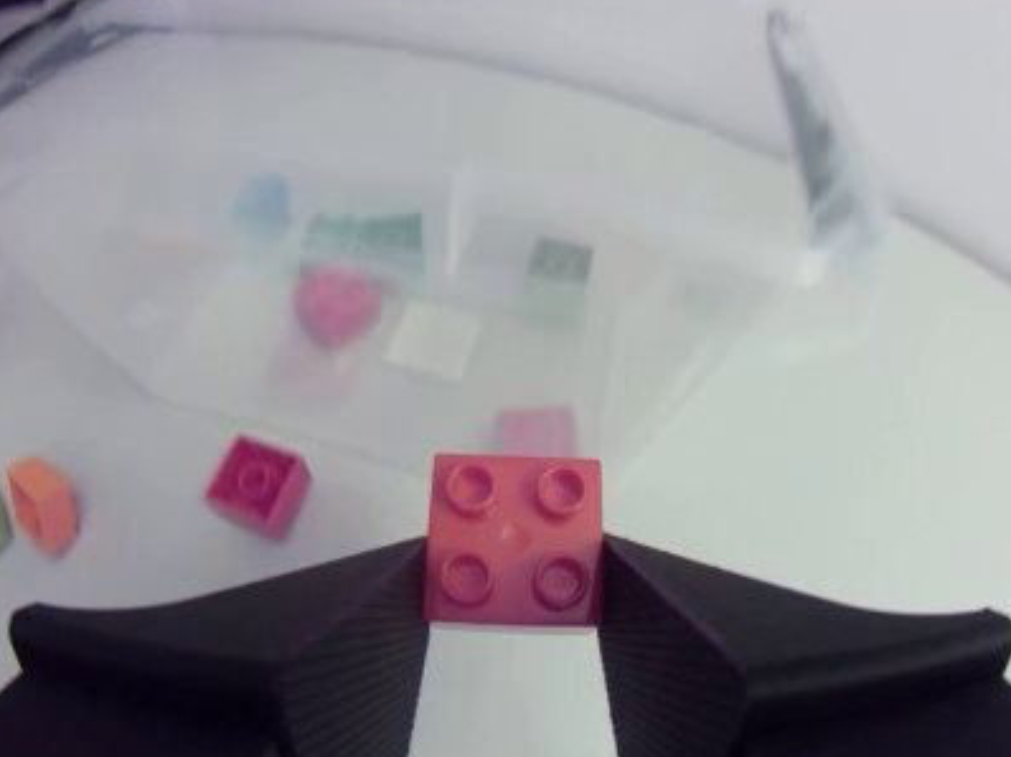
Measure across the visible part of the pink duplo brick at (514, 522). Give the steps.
True size ≈ 2.9 cm
Edges: (510, 626), (518, 456)
Apparent size = sqrt((518 - 510)^2 + (626 - 456)^2) = 170 px
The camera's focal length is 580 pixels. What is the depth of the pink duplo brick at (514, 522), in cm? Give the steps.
Distance from the camera = focal length * true size / apparent size = 580 * 2.9 / 170 = 9.9 cm
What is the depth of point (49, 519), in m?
0.185
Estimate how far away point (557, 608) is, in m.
0.091
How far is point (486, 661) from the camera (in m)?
0.199
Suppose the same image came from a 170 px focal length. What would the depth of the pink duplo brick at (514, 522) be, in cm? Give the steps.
Distance from the camera = focal length * true size / apparent size = 170 * 2.9 / 170 = 2.9 cm
